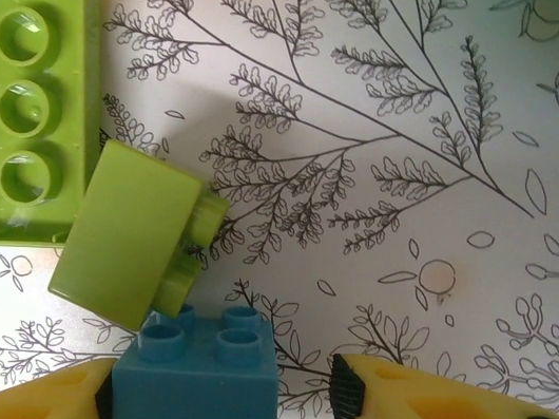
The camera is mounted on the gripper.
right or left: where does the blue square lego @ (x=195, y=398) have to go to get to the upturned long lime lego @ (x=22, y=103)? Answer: left
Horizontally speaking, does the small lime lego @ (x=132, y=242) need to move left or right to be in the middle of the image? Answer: right
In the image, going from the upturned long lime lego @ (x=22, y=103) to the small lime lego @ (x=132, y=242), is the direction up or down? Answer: down
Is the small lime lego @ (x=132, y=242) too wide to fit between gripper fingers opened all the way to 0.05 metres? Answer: no
